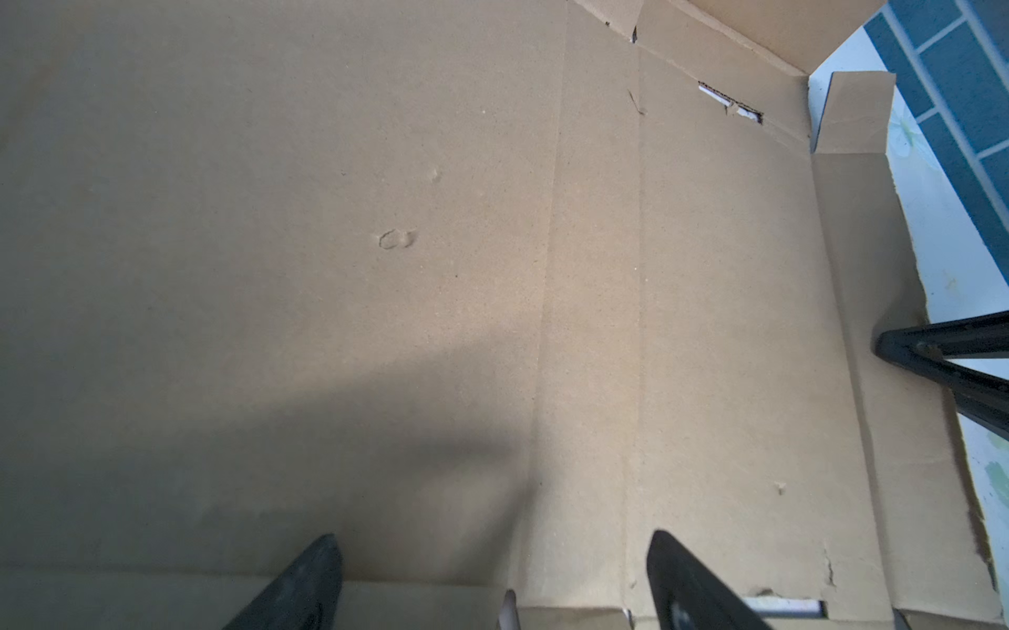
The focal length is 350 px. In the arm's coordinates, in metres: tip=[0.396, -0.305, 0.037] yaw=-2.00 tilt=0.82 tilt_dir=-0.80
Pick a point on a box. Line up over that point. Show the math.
Box: at (453, 285)
Where the gripper would land: (462, 533)
Error right in the picture ≈ -0.005 m
Error up in the picture ≈ 0.080 m
Picture right, in the arm's axes = (cos(yaw), sin(yaw)) = (cos(-2.00), sin(-2.00)) = (-0.416, -0.909)
Picture up, in the arm's axes = (-sin(yaw), cos(yaw)) = (0.909, -0.416)
Move = error right * picture right + error up * picture up = -0.005 * (-0.416, -0.909) + 0.080 * (0.909, -0.416) = (0.075, -0.029) m
Goal = tip + move = (0.396, -0.305) + (0.075, -0.029) = (0.471, -0.334) m
Length of the move = sqrt(0.075^2 + (-0.029)^2) = 0.080 m
Lined up before the move (within 0.02 m)? 0.080 >= 0.02, so no
